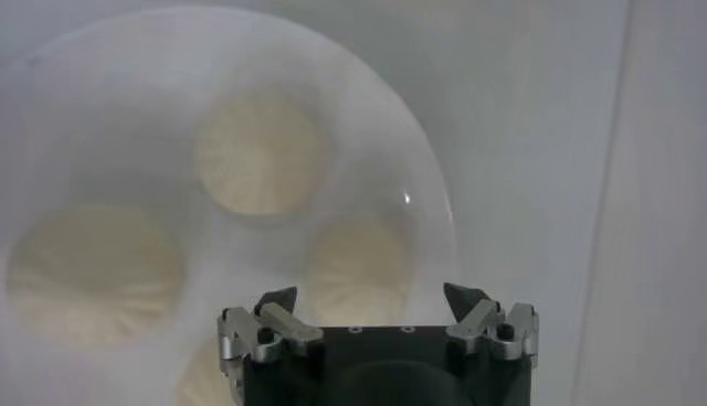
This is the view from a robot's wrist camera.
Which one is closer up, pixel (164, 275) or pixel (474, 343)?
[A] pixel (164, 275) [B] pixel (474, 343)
B
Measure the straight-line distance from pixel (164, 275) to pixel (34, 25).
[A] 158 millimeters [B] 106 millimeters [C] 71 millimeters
A
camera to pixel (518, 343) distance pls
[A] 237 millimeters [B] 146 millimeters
B
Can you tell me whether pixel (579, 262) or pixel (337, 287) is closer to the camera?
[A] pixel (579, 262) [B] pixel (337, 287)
B
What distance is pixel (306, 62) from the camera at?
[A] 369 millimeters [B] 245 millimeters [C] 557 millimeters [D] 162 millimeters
B
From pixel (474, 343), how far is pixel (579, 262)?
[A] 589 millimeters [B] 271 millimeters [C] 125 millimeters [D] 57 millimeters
B
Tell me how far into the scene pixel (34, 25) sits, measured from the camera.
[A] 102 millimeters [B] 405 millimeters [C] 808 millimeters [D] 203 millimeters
D
